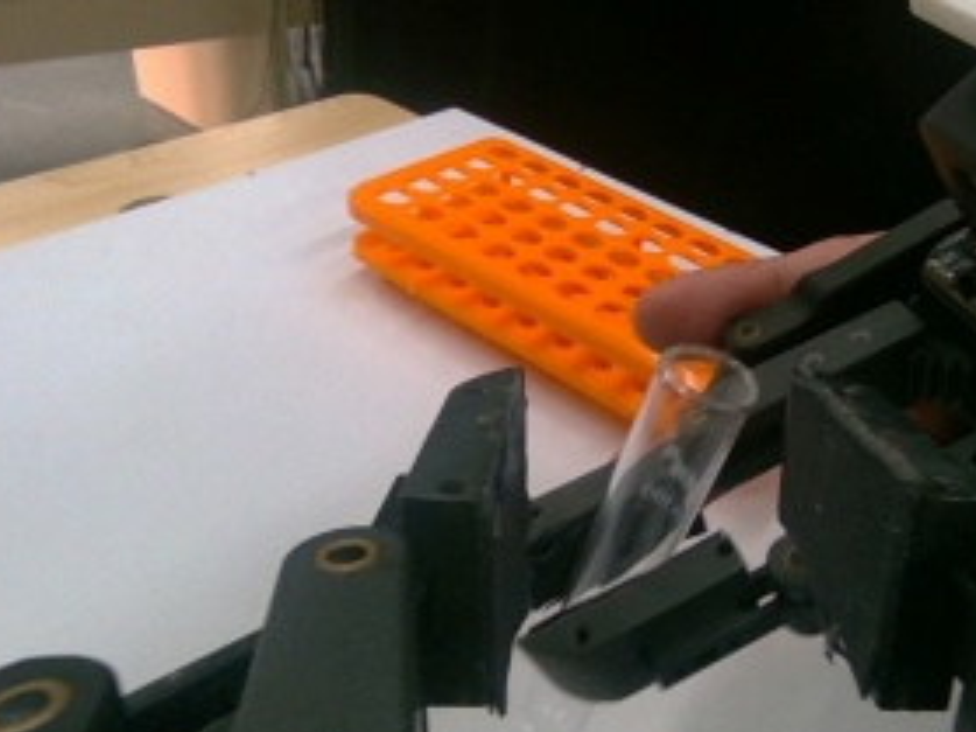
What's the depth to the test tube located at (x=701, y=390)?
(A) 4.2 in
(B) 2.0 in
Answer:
A
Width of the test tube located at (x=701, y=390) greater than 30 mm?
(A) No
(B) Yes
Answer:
A
